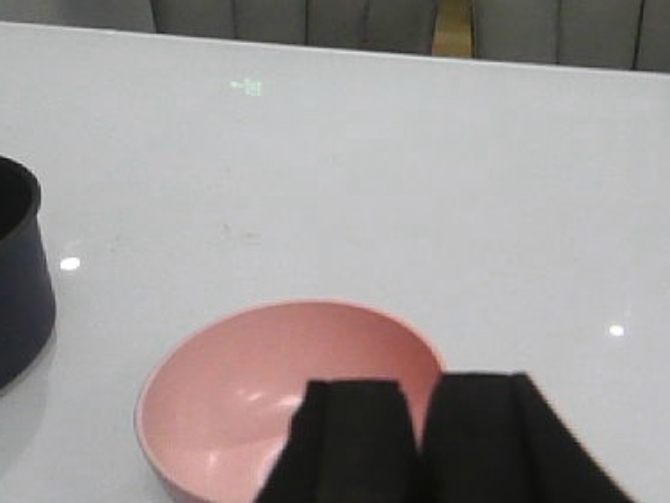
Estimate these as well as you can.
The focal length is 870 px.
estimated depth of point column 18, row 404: 18.7 in
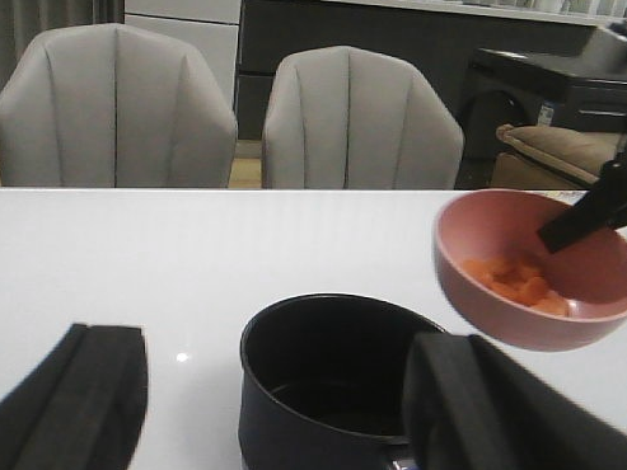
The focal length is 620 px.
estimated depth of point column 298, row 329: 20.2 in
